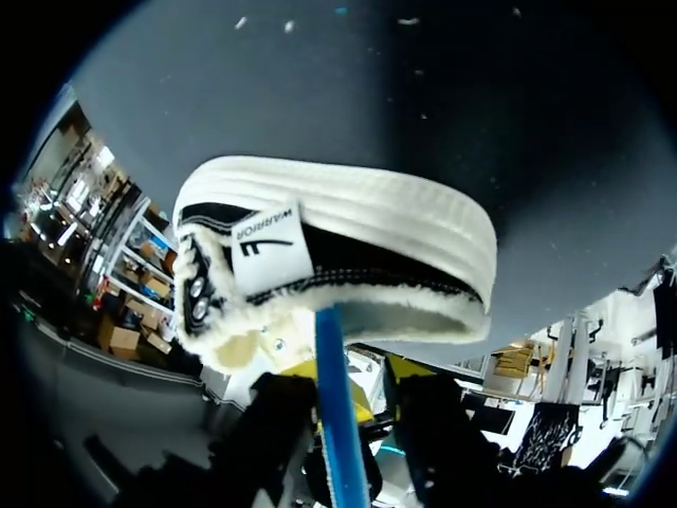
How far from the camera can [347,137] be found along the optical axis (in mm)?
80

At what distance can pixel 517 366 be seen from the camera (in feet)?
6.284

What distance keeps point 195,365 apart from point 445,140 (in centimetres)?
495.2

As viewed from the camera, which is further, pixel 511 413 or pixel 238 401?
pixel 238 401

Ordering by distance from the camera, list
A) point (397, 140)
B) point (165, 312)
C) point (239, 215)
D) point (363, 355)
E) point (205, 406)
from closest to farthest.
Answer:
1. point (397, 140)
2. point (239, 215)
3. point (363, 355)
4. point (165, 312)
5. point (205, 406)

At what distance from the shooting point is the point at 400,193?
0.079 metres

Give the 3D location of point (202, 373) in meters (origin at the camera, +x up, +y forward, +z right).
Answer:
(-2.119, 3.473, -3.121)

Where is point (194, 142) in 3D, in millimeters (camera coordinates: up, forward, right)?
(93, 110, -116)

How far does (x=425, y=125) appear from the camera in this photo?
0.203 feet

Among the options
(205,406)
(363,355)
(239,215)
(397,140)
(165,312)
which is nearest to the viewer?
(397,140)

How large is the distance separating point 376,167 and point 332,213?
0.030 meters

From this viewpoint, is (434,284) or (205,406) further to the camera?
(205,406)

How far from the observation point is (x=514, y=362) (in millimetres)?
1961

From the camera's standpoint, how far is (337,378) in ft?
0.234

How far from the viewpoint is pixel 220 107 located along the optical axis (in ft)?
0.255

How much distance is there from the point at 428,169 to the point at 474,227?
0.029 meters

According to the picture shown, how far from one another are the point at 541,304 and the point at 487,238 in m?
0.102

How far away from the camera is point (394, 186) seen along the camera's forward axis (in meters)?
0.079

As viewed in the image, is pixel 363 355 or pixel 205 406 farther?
pixel 205 406

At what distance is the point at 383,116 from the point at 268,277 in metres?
0.075

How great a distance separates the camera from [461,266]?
74 millimetres

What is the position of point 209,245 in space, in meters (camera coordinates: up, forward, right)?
(0.014, 0.103, -0.078)

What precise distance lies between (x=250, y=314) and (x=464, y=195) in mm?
96
